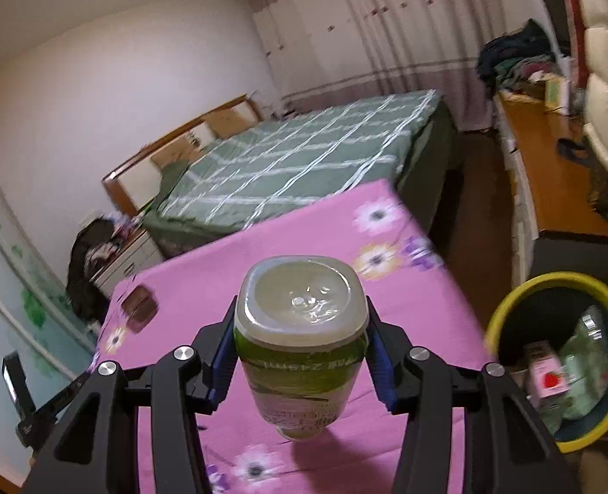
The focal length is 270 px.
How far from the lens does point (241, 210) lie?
3.608 ft

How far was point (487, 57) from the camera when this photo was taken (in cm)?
125.7

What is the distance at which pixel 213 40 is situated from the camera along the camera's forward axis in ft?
7.46

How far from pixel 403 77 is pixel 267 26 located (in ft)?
6.12

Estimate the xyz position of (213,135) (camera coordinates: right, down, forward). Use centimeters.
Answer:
(-93.1, -113.7, 245.4)

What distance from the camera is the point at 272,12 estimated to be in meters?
2.35

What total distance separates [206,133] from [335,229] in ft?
8.29

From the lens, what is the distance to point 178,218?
4.713ft

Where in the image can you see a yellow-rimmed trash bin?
(562,360)

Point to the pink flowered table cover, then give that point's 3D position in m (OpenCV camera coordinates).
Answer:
(303, 234), at (-0.001, -0.019, 0.418)

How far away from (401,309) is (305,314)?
0.20 metres

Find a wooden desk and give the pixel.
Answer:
(550,160)

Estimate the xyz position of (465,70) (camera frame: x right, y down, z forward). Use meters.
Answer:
(1.570, -1.674, 1.791)

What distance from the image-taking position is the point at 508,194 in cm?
139.0

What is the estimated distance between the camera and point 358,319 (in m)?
0.09

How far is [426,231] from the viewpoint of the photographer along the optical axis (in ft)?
3.49

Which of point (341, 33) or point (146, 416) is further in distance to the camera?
point (341, 33)

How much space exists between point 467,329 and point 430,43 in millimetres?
2847

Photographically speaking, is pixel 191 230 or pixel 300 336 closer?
pixel 300 336

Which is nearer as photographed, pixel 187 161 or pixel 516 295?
pixel 516 295

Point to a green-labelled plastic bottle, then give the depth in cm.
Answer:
(301, 357), 8.2 cm
